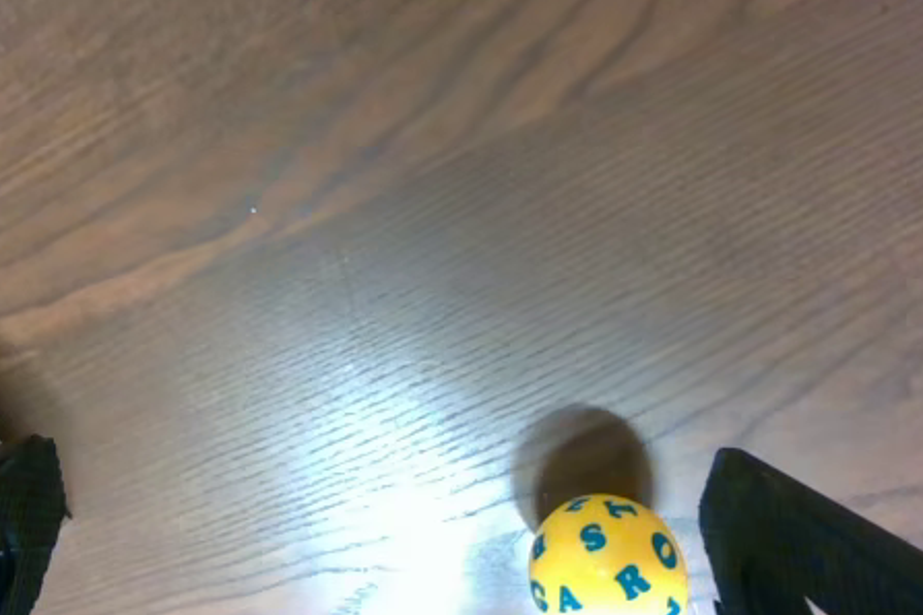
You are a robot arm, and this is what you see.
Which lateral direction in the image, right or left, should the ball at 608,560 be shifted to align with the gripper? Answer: left
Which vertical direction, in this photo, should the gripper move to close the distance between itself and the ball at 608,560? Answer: down
